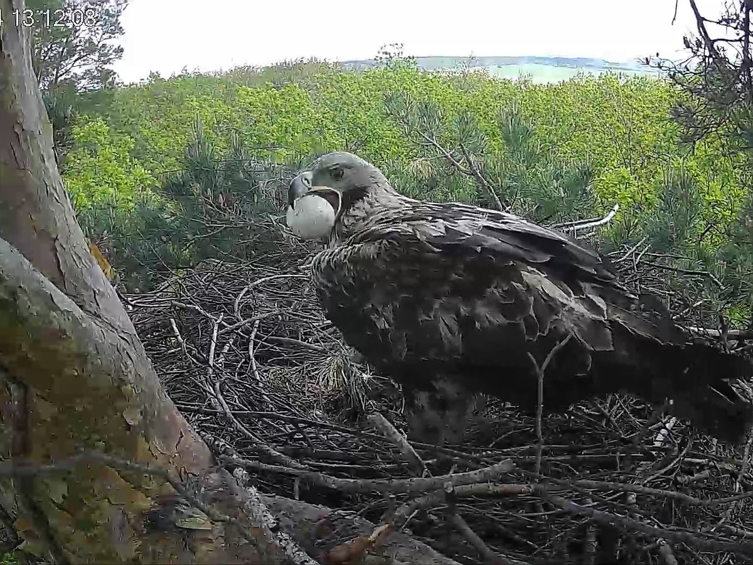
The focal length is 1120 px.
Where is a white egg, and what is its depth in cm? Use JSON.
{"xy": [311, 217], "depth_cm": 162.7}
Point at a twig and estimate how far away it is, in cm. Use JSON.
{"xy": [383, 484], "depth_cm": 110.5}
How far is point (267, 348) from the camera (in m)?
1.828
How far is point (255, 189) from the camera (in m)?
2.101
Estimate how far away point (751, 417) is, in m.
1.349
